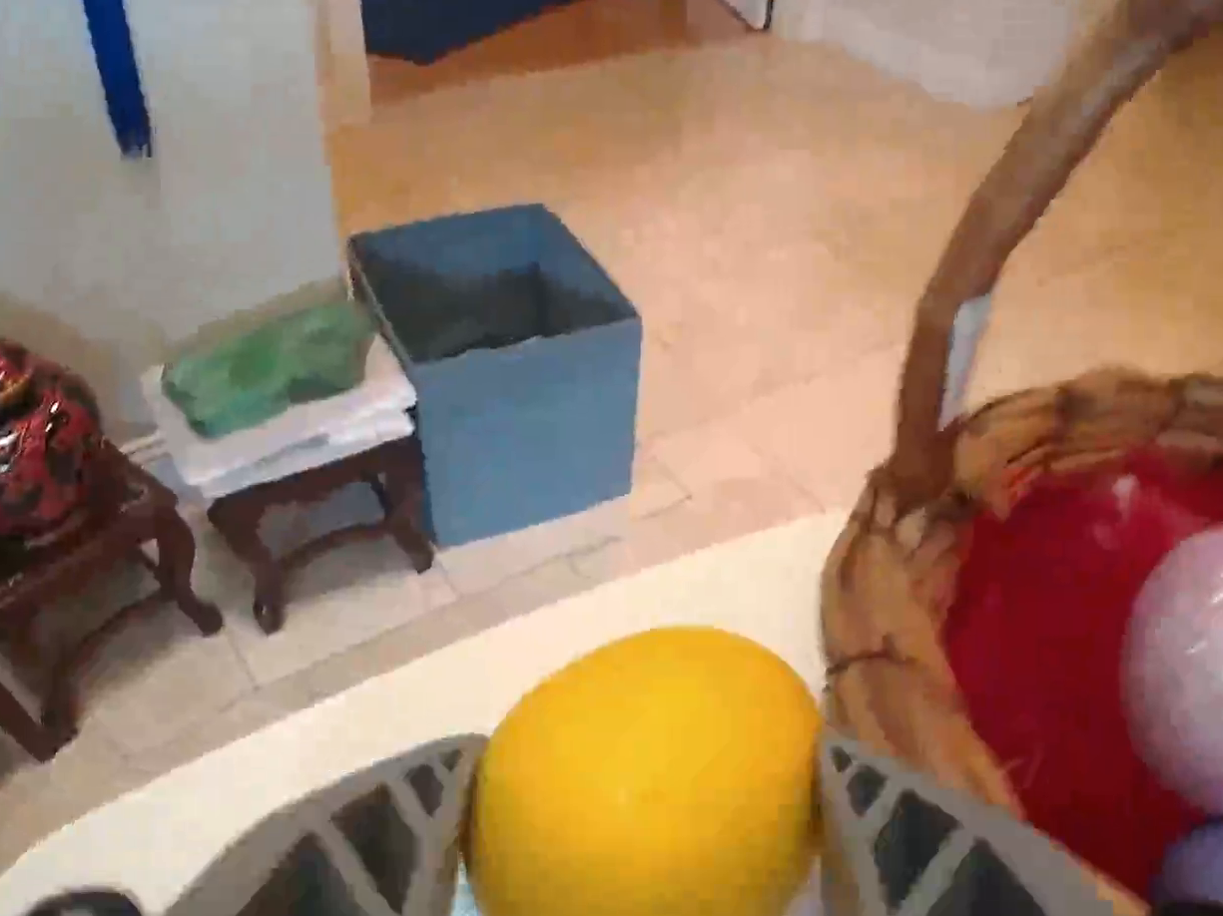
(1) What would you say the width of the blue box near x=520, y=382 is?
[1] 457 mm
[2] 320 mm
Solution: [2] 320 mm
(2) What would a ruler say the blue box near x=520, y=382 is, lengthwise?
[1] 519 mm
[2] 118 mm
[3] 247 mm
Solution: [1] 519 mm
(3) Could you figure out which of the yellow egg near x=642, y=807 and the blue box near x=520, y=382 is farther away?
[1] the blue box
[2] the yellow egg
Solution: [1] the blue box
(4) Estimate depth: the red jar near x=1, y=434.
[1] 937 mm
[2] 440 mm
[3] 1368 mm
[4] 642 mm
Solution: [1] 937 mm
